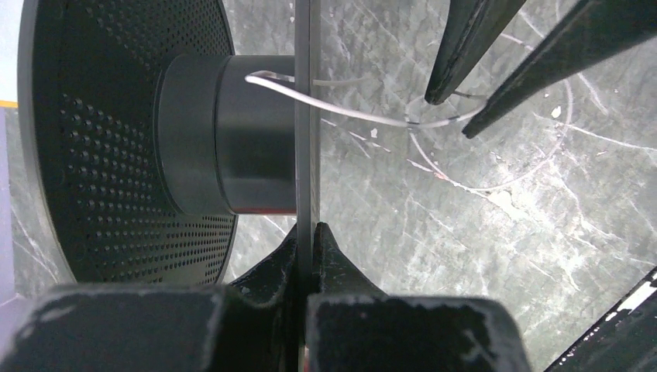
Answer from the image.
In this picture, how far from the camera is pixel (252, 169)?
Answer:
The camera is 145 millimeters from pixel (252, 169).
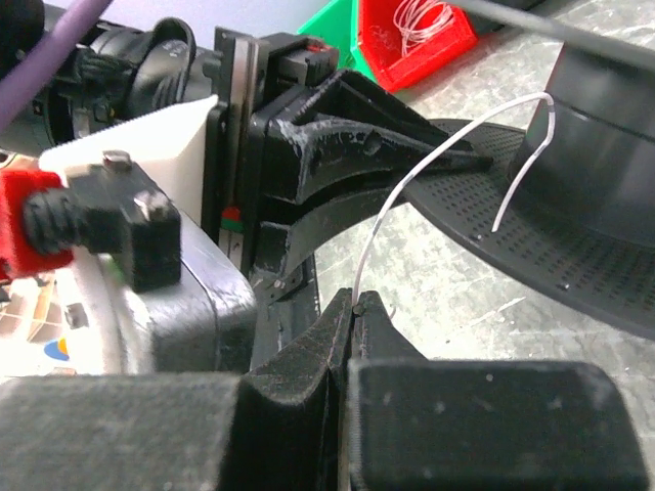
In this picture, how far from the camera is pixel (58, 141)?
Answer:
The camera is 160 millimeters from pixel (58, 141).
